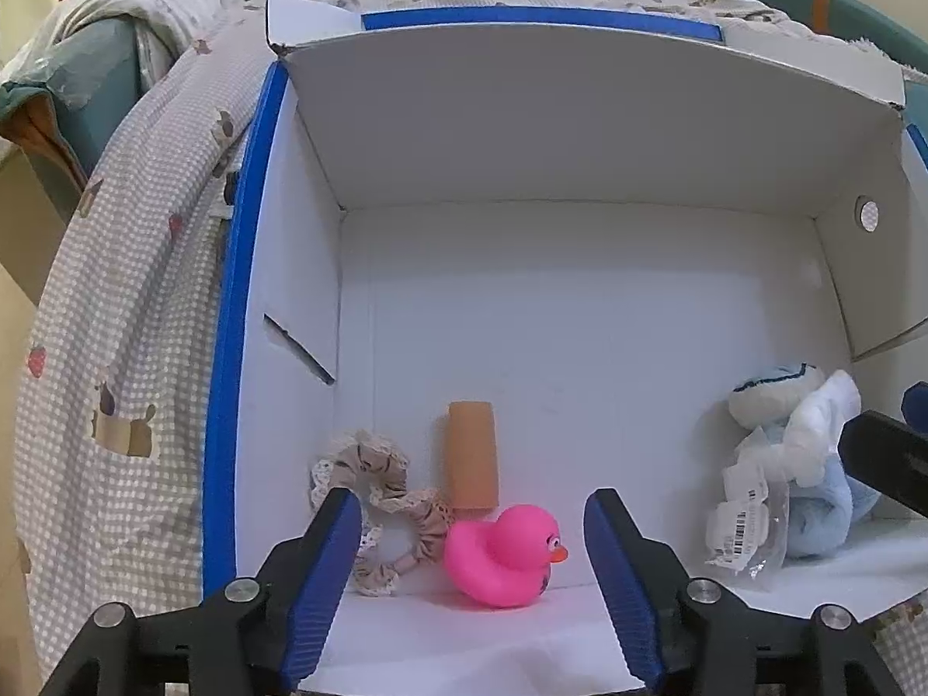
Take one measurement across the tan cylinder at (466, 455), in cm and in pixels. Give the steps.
Real span ≈ 2.4 cm
Edges: (445, 457), (496, 453)
Apparent span = sqrt((496 - 445)^2 + (457 - 453)^2) = 51 px
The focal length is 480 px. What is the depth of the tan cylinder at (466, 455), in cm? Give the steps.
Depth = focal length * real span / apparent span = 480 * 2.4 / 51 = 22.6 cm
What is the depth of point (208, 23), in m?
0.46
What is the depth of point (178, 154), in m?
0.33
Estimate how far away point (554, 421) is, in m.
0.23
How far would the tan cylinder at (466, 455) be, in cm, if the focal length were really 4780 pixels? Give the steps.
Depth = focal length * real span / apparent span = 4780 * 2.4 / 51 = 224.9 cm
